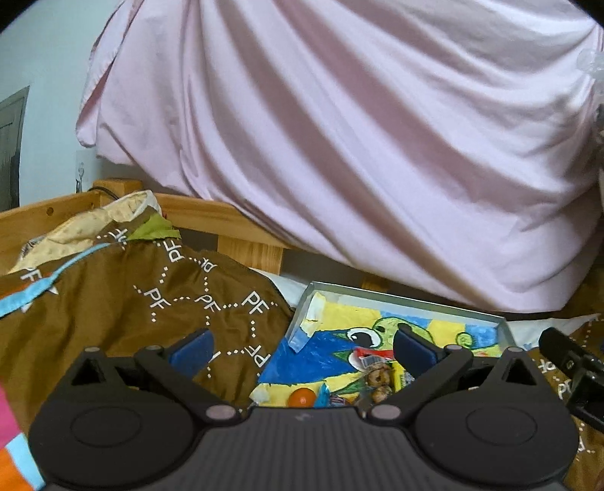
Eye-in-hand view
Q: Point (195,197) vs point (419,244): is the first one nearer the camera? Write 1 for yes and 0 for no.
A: 0
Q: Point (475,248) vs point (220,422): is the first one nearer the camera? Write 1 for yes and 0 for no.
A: 0
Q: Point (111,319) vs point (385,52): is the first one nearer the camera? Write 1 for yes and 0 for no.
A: 1
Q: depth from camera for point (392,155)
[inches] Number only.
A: 16.6
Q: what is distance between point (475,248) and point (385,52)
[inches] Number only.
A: 14.5
